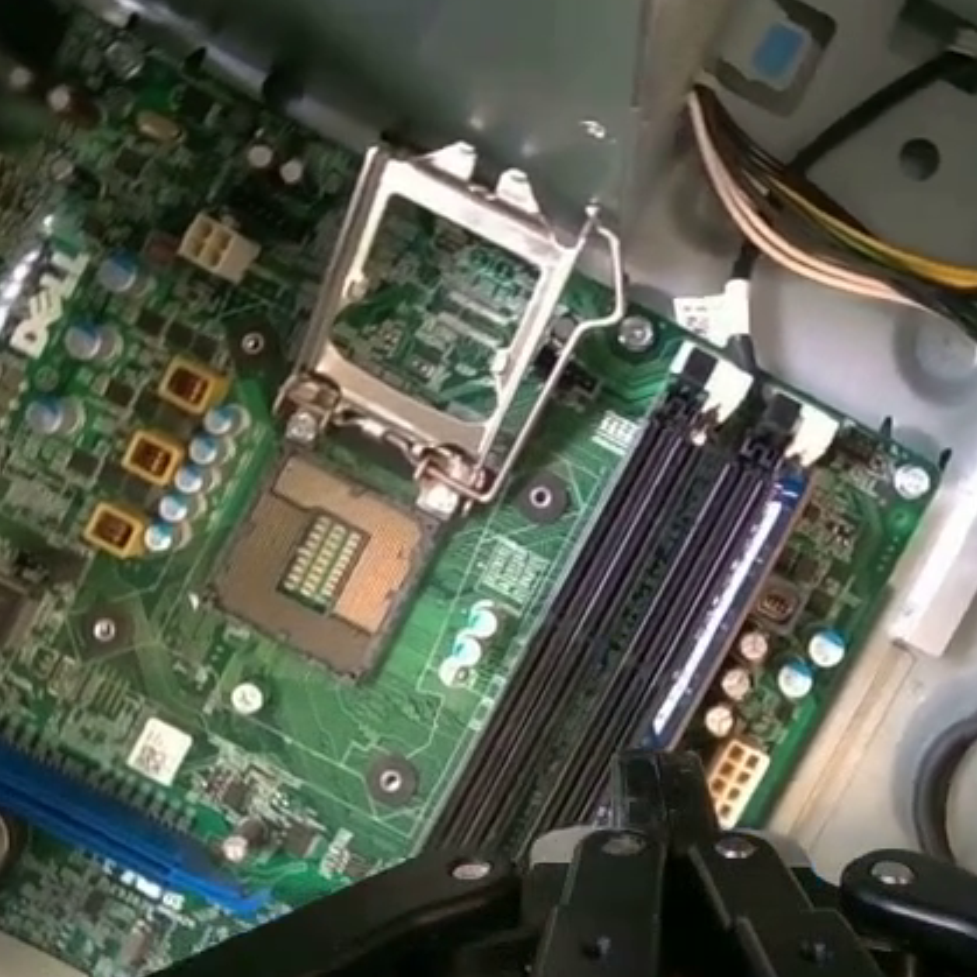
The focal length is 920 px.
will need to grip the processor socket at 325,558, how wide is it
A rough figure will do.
4 cm
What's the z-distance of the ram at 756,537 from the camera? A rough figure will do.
19 cm
